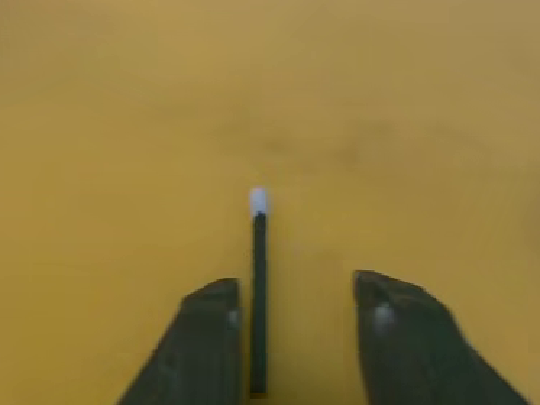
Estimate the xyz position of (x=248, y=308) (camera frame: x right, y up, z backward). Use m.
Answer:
(-0.004, -0.019, -0.100)

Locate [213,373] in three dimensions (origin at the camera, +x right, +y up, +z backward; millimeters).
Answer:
(-7, -22, -70)

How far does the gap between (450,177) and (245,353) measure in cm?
6.5

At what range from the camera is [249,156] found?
0.126 metres

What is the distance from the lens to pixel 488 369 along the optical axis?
0.071m

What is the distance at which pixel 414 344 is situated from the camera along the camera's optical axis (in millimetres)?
73

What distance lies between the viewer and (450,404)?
0.210 ft

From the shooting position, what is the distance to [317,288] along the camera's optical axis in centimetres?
10.5

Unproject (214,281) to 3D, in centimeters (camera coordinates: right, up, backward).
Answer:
(-1.0, -1.5, -10.3)

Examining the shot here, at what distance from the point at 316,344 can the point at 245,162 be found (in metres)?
0.045

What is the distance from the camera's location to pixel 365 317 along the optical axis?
86 millimetres

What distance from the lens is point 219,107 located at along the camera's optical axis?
0.443 ft

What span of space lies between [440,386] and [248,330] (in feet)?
0.132

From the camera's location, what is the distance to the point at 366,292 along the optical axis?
0.092 meters

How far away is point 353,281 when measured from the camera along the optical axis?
0.104m

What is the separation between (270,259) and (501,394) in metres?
0.051
